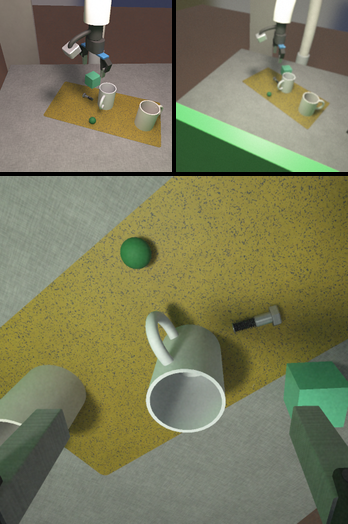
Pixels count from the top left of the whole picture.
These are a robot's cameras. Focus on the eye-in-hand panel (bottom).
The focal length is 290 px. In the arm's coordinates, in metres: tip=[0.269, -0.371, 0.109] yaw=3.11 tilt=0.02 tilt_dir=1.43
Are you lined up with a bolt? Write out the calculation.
Bolt: pixel (259, 319)
Where the gripper would land: (196, 282)
Error right in the picture: about 0.062 m
Error up in the picture: about -0.033 m
Picture right, in the arm's axes = (cos(yaw), sin(yaw)) = (cos(3.11), sin(3.11)) = (-1.000, 0.032)
Picture up, in the arm's axes = (-sin(yaw), cos(yaw)) = (-0.032, -1.000)
Move = error right * picture right + error up * picture up = 0.062 * (-1.000, 0.032) + (-0.033) * (-0.032, -1.000) = (-0.061, 0.035) m
Goal = tip + move = (0.269, -0.371) + (-0.061, 0.035) = (0.208, -0.336) m
Length of the move = sqrt((-0.061)^2 + 0.035^2) = 0.070 m
Lined up (within 0.02 m)? 0.070 >= 0.02, so no
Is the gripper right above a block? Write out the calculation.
Block: pixel (317, 389)
Where the gripper would land: (196, 282)
Error right in the picture: about 0.117 m
Error up in the picture: about -0.091 m
Picture right, in the arm's axes = (cos(yaw), sin(yaw)) = (cos(3.11), sin(3.11)) = (-1.000, 0.032)
Picture up, in the arm's axes = (-sin(yaw), cos(yaw)) = (-0.032, -1.000)
Move = error right * picture right + error up * picture up = 0.117 * (-1.000, 0.032) + (-0.091) * (-0.032, -1.000) = (-0.114, 0.095) m
Goal = tip + move = (0.269, -0.371) + (-0.114, 0.095) = (0.155, -0.276) m
Length of the move = sqrt((-0.114)^2 + 0.095^2) = 0.148 m
Lined up (within 0.02 m)? 0.148 >= 0.02, so no
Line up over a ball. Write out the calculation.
Ball: pixel (135, 252)
Where the gripper would land: (196, 282)
Error right in the picture: about -0.049 m
Error up in the picture: about 0.031 m
Picture right, in the arm's axes = (cos(yaw), sin(yaw)) = (cos(3.11), sin(3.11)) = (-1.000, 0.032)
Picture up, in the arm's axes = (-sin(yaw), cos(yaw)) = (-0.032, -1.000)
Move = error right * picture right + error up * picture up = -0.049 * (-1.000, 0.032) + 0.031 * (-0.032, -1.000) = (0.048, -0.033) m
Goal = tip + move = (0.269, -0.371) + (0.048, -0.033) = (0.317, -0.404) m
Length of the move = sqrt(0.048^2 + (-0.033)^2) = 0.058 m
Lined up before moving (within 0.02 m)? 0.058 >= 0.02, so no
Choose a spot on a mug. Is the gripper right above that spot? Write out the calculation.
Mug: pixel (184, 390)
Where the gripper would land: (196, 282)
Error right in the picture: about -0.014 m
Error up in the picture: about -0.105 m
Picture right, in the arm's axes = (cos(yaw), sin(yaw)) = (cos(3.11), sin(3.11)) = (-1.000, 0.032)
Picture up, in the arm's axes = (-sin(yaw), cos(yaw)) = (-0.032, -1.000)
Move = error right * picture right + error up * picture up = -0.014 * (-1.000, 0.032) + (-0.105) * (-0.032, -1.000) = (0.017, 0.105) m
Goal = tip + move = (0.269, -0.371) + (0.017, 0.105) = (0.286, -0.266) m
Length of the move = sqrt(0.017^2 + 0.105^2) = 0.106 m
Lined up (within 0.02 m)? 0.106 >= 0.02, so no
